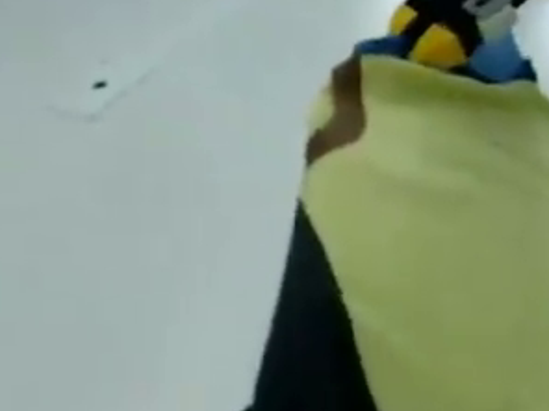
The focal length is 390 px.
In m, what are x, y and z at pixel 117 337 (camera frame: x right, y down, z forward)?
(-0.061, 0.052, 0.141)

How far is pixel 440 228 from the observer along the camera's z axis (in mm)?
183

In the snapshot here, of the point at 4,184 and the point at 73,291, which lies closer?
the point at 73,291

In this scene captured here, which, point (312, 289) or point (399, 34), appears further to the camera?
point (399, 34)

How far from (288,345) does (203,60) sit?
223mm

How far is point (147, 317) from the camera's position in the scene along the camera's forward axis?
0.486 ft

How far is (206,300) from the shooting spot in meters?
0.156

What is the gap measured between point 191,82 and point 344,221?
151 mm

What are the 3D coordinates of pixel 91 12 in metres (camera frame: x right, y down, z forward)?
(-0.186, -0.220, 0.361)

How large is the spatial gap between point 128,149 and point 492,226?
8.08 inches

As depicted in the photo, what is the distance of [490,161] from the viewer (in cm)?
22.4

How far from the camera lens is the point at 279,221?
18.7 cm

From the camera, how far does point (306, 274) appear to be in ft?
0.539

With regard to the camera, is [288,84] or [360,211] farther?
[288,84]

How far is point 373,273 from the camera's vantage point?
0.163m

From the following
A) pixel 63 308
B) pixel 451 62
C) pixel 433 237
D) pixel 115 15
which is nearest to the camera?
pixel 63 308

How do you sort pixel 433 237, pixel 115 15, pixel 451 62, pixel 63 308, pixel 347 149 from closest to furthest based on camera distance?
pixel 63 308, pixel 433 237, pixel 347 149, pixel 451 62, pixel 115 15

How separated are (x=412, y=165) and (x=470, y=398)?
0.124 meters

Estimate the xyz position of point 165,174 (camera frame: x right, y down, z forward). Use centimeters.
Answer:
(-5.6, -1.7, 20.1)

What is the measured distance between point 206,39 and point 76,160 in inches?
6.43

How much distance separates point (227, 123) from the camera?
0.761 feet

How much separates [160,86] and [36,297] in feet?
0.548

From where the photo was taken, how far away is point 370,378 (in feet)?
0.437
